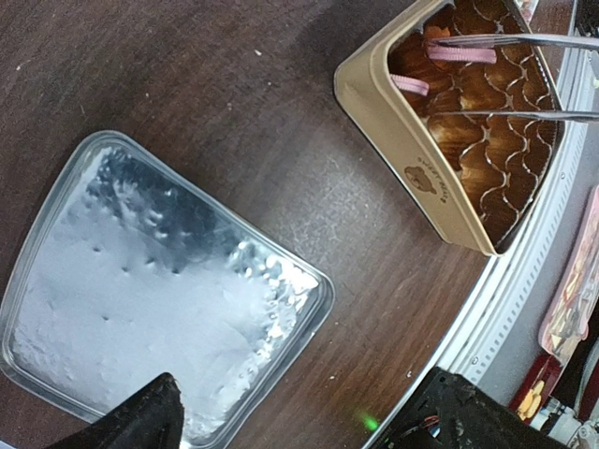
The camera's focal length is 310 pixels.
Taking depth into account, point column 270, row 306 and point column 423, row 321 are 15.1 cm apart.
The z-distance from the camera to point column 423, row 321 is 27.1 cm.
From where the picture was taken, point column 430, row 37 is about 16.3 cm away.
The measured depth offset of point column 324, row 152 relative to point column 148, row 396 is 12.7 cm.
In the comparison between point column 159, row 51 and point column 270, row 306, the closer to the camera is point column 159, row 51.
